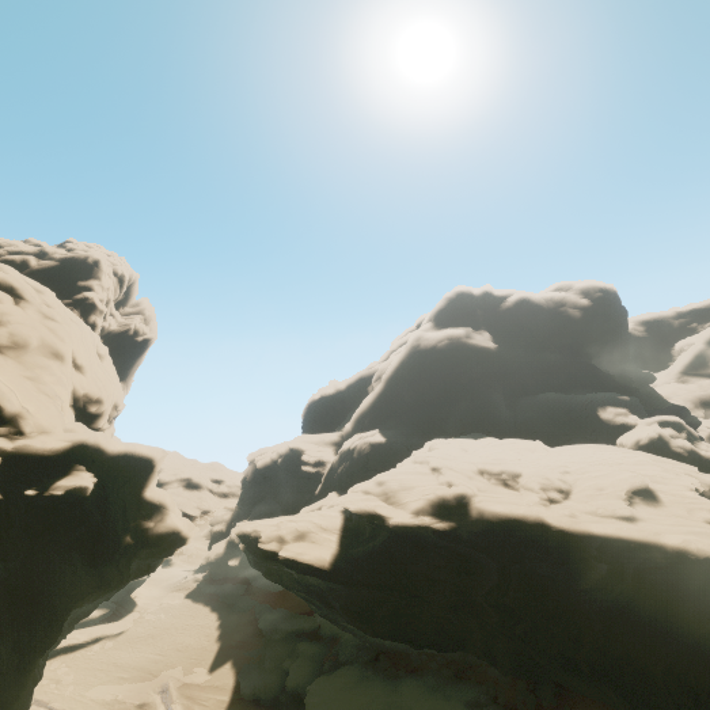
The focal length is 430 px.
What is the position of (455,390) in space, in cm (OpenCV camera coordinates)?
(1493, 518, 6677)

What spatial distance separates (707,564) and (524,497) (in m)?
9.62

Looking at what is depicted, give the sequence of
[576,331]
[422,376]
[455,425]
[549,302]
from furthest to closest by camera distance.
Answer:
[549,302] → [576,331] → [422,376] → [455,425]

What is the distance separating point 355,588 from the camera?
31512 millimetres

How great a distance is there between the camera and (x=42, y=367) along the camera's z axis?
26133mm

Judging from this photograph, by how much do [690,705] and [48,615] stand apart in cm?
2964

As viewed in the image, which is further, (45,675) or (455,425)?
(455,425)

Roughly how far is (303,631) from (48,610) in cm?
3357

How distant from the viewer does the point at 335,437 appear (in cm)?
7463

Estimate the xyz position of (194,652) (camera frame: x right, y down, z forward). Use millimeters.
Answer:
(-16369, 30065, 45121)

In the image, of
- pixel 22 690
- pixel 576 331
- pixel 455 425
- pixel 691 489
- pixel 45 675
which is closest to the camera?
pixel 22 690

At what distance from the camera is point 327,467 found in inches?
2585

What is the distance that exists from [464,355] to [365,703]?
151 ft

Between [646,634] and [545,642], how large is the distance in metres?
5.26

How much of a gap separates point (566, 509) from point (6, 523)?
101ft

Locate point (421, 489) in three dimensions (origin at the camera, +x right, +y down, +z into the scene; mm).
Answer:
(4723, 9659, 32456)

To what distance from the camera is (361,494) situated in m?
33.6

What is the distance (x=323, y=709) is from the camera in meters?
31.3

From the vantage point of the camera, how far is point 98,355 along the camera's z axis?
36.6 m

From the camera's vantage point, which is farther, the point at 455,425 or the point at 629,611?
the point at 455,425

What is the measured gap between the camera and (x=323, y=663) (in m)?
41.3

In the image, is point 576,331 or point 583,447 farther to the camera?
point 576,331

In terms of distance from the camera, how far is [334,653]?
136 ft
